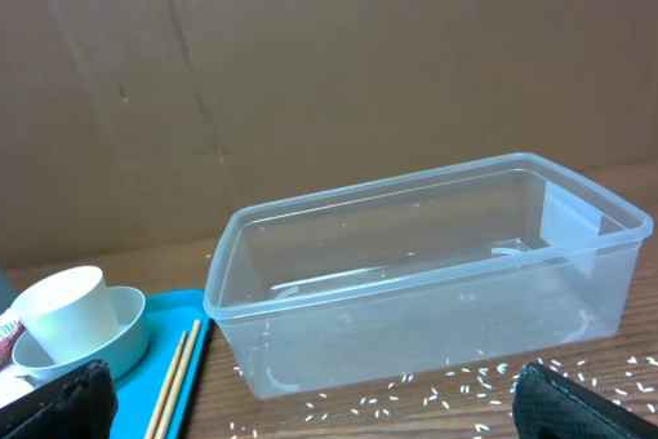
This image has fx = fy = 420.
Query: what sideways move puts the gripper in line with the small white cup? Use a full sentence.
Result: The TCP must translate sideways to align with the small white cup, by 212 mm to the left.
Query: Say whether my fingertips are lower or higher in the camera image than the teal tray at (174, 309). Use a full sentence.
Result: The fingertips are lower in the camera image.
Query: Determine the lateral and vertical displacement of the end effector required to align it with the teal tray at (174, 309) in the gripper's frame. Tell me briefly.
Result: Shift 160 mm to the left and 210 mm down.
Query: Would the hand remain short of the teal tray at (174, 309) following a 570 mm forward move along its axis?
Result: No.
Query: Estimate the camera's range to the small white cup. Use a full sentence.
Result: From the viewpoint of this photo, the small white cup is 354 mm away.
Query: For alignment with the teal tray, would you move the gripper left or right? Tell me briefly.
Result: The teal tray is positioned to the gripper's left.
